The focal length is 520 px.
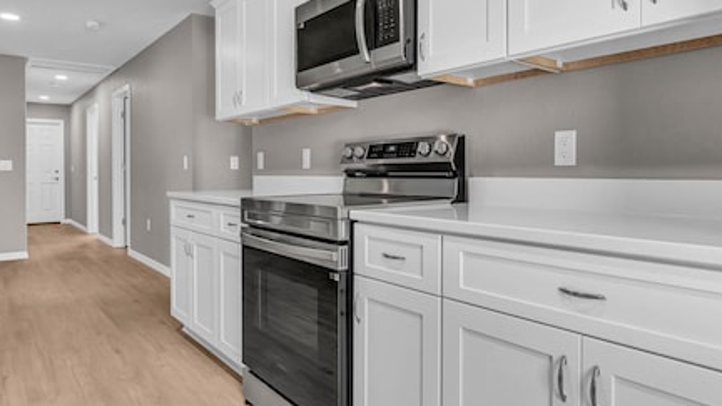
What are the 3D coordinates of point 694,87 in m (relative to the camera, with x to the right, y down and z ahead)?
(0.94, -0.33, 1.47)

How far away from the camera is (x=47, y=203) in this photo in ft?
31.2

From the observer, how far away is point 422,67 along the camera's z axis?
74.5 inches

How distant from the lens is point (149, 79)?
5.37m

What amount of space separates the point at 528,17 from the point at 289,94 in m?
1.44

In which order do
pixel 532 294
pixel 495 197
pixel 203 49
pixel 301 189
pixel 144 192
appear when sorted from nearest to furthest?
pixel 532 294 → pixel 495 197 → pixel 301 189 → pixel 203 49 → pixel 144 192

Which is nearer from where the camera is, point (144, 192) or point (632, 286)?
point (632, 286)

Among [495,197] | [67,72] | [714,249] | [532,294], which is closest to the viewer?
[714,249]

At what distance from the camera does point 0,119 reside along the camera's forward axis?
572 cm

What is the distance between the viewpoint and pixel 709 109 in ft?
4.75

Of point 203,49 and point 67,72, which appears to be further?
point 67,72

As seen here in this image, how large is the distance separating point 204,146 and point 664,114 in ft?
12.0

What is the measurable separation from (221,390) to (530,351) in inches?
67.6

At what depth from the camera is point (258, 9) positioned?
9.40ft

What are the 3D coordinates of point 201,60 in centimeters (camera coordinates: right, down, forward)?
(-135, -120, 434)

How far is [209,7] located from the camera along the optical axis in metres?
4.13

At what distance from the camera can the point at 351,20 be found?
210cm

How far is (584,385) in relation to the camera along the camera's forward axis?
114cm

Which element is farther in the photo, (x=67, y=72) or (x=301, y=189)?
(x=67, y=72)

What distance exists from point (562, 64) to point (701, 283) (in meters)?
0.95

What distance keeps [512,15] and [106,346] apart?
2.83 meters

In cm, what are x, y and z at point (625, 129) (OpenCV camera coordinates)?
(82, -23, 162)

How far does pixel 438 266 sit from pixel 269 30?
1875mm
